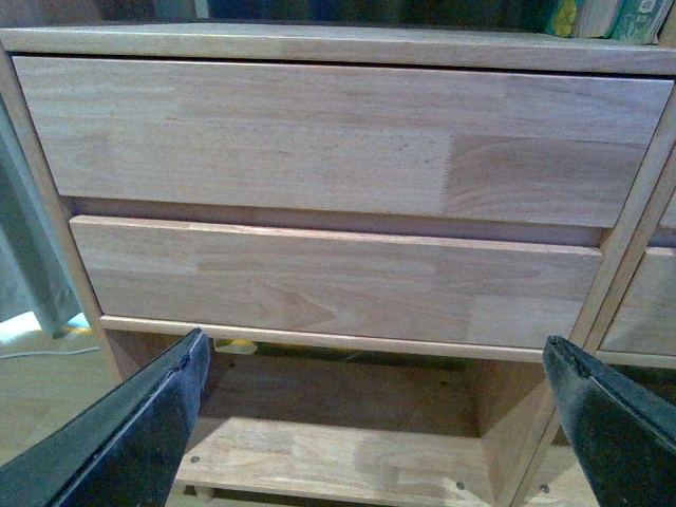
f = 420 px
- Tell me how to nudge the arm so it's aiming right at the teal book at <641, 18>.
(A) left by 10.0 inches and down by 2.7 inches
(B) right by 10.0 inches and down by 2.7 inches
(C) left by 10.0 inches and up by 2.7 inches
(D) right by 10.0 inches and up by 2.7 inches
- D
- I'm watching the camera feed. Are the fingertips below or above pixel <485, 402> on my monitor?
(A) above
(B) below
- A
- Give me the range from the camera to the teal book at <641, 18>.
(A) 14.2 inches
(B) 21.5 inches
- A
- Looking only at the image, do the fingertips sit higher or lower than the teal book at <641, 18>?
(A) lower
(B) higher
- A
